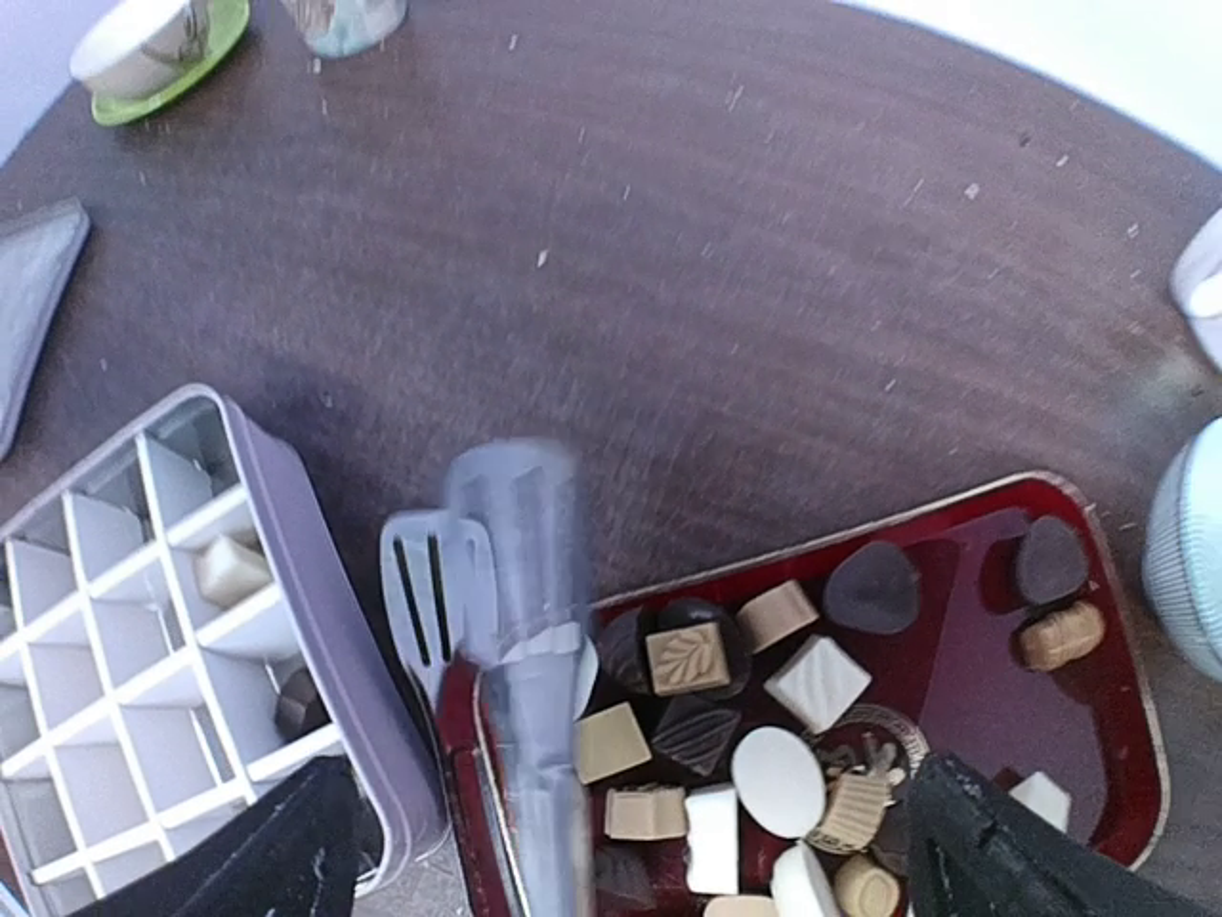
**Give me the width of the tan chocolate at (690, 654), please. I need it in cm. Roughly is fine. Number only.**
2

